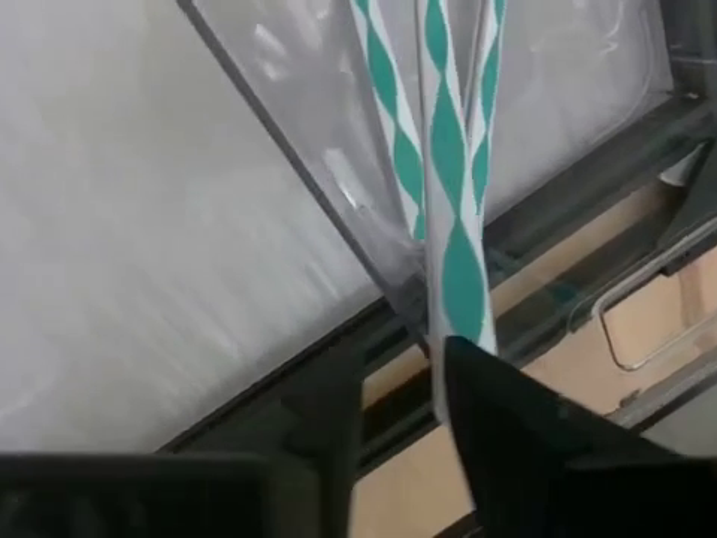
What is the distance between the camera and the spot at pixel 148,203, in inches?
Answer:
The depth is 6.8 inches.
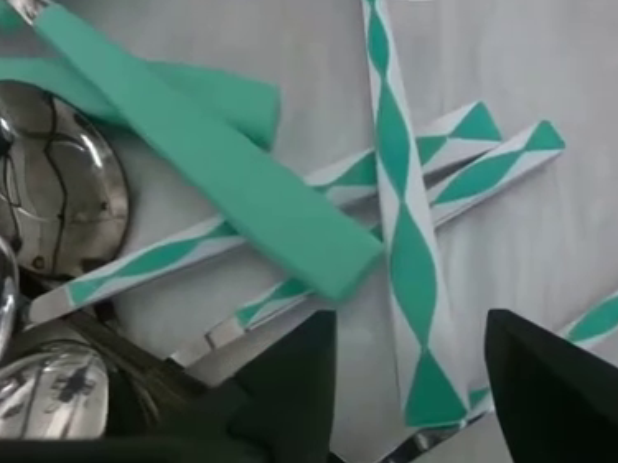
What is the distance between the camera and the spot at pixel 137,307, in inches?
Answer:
The depth is 5.6 inches.
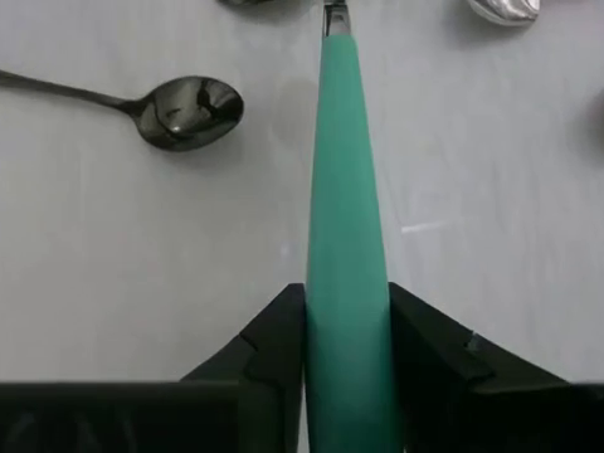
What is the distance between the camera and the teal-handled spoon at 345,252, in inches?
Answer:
The depth is 3.5 inches.
